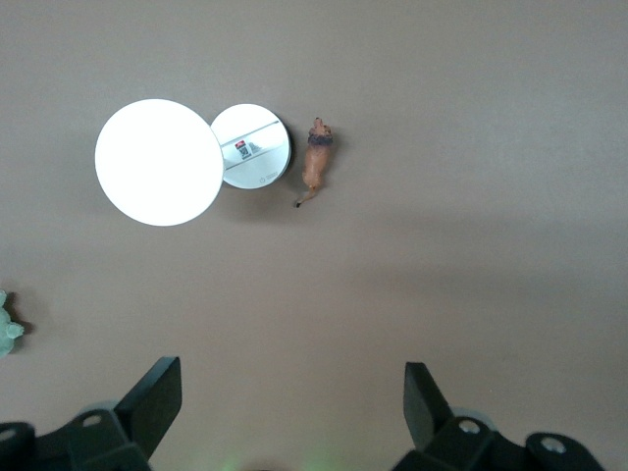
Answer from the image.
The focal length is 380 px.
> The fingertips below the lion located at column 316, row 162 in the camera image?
Yes.
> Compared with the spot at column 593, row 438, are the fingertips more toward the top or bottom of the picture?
Top.
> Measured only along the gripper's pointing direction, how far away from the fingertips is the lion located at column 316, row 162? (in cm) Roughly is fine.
Roughly 37 cm.
